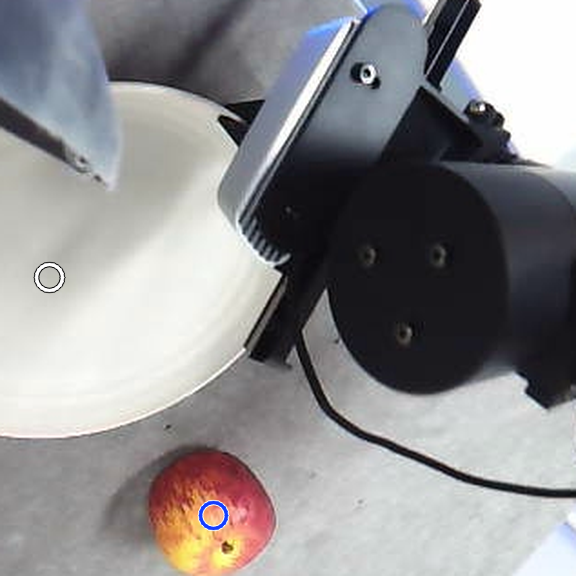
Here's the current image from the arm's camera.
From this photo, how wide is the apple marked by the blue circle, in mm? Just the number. 68
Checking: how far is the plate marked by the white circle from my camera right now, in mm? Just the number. 399
